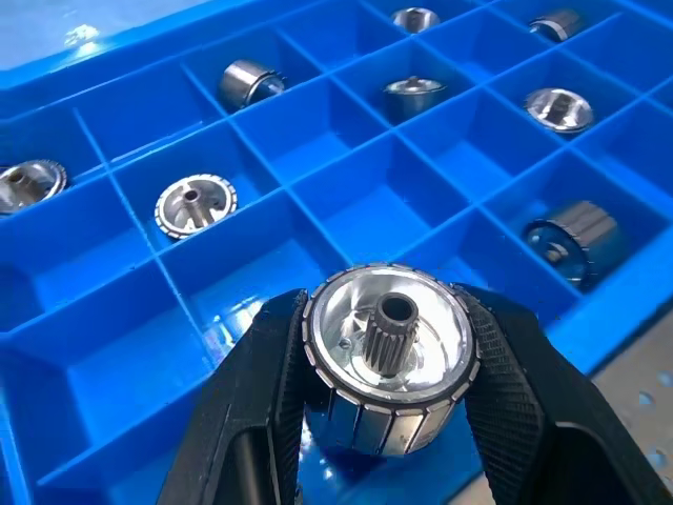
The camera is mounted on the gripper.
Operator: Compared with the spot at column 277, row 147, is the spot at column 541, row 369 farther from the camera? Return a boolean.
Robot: False
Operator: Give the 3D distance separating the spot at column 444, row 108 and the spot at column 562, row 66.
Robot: 7.3 centimeters
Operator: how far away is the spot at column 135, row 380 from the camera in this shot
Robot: 15.4 centimeters
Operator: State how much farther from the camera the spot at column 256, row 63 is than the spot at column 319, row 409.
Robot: 12.6 centimeters
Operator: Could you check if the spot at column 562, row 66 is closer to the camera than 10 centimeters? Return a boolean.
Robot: False
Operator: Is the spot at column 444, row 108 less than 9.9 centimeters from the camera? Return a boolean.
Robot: False
